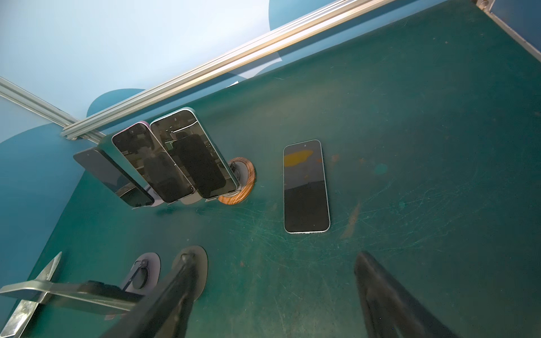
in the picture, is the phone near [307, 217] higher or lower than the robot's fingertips higher
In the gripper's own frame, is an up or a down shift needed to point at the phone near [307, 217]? down
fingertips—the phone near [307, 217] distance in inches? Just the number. 8
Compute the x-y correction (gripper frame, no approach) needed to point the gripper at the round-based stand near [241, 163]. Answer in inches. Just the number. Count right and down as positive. [-2, 4]
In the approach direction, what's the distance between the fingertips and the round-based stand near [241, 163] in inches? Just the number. 11
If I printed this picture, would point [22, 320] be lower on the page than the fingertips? yes
